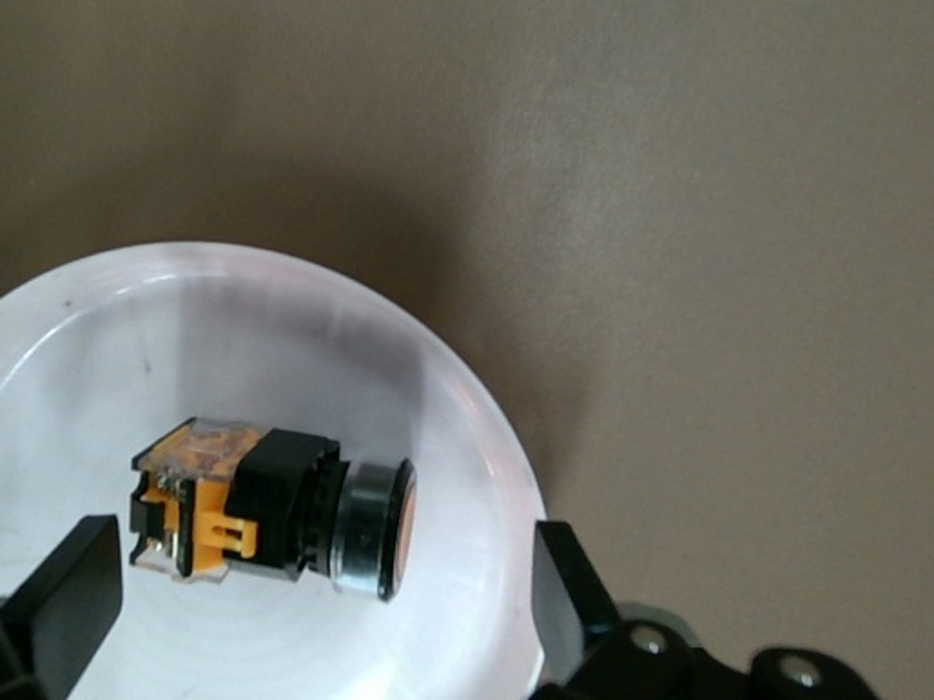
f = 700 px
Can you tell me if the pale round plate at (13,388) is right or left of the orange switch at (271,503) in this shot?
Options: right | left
left
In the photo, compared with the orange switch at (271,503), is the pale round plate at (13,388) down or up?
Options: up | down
up
